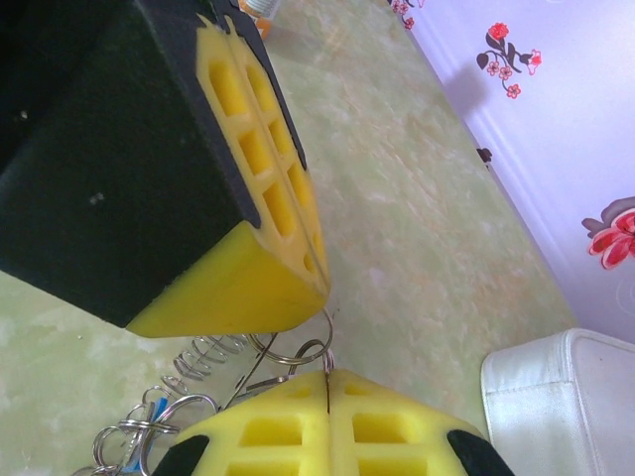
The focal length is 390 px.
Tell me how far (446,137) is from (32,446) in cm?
56.3

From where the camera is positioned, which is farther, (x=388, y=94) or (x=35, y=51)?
(x=388, y=94)

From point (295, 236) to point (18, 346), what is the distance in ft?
0.75

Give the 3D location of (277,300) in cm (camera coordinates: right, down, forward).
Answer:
(-0.9, 1.3, 7.9)

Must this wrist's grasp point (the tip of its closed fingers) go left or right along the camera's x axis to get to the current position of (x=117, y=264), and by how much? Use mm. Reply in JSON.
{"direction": "left", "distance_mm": 37}

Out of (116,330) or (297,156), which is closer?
(297,156)

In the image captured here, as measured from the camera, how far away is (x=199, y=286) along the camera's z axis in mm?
66

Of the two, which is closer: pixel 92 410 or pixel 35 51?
pixel 35 51

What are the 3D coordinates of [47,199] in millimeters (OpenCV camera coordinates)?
(-45, -6, 63)

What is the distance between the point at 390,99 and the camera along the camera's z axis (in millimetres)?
539

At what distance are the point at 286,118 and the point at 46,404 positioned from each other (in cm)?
22.4

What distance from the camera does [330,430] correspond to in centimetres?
6.4

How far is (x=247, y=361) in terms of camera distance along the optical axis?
28.1cm

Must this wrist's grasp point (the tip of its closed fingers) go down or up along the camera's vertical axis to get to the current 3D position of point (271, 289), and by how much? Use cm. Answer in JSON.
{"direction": "up", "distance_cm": 2.7}

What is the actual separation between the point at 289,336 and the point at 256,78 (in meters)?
0.25

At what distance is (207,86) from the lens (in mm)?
60

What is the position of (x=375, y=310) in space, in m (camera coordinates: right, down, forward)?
(0.051, 0.067, 0.359)

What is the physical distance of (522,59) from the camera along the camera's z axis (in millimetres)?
555

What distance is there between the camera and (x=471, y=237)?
48.8 centimetres

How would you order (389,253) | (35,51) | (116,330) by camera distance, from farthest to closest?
(389,253), (116,330), (35,51)

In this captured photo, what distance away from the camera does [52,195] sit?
0.06 metres

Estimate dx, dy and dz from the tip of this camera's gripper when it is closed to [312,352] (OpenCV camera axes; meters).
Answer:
(-0.008, 0.055, 0.217)

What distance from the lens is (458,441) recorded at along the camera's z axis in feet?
0.20

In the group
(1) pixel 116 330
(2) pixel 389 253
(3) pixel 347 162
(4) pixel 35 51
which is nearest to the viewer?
(4) pixel 35 51

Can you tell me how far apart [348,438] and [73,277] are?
56 mm

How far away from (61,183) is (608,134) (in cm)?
60.2

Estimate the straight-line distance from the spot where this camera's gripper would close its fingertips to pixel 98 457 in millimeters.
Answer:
197
